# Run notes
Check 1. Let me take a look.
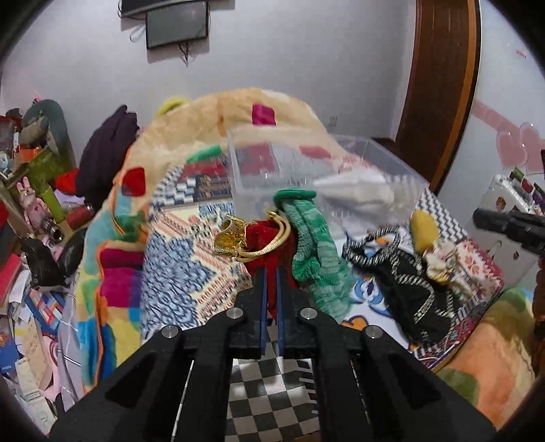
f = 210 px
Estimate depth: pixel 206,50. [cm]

96.3 centimetres

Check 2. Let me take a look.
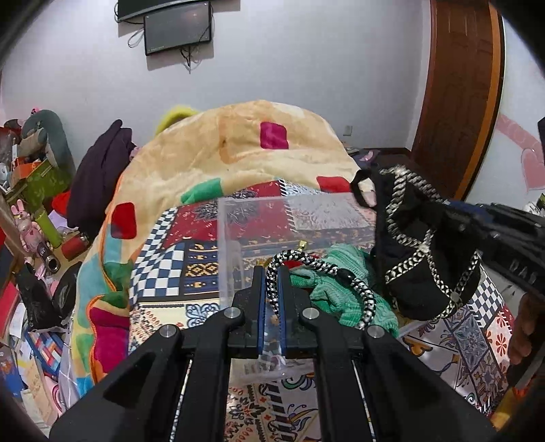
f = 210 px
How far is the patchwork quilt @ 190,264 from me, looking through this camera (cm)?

23.0 centimetres

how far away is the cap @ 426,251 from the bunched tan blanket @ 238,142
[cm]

50.9 centimetres

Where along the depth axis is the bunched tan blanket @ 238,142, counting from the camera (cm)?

52.4 centimetres

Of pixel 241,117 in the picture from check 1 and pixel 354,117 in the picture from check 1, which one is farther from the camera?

pixel 354,117 in the picture from check 1

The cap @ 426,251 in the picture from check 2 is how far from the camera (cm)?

11.0 centimetres

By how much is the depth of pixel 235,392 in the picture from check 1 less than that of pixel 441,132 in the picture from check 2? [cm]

119.9 centimetres

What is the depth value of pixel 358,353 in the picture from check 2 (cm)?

6.0 centimetres

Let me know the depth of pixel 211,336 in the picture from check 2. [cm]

6.3 centimetres

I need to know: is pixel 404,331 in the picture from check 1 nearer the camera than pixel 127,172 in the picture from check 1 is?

yes

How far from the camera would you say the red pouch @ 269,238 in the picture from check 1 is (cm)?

13.0 centimetres

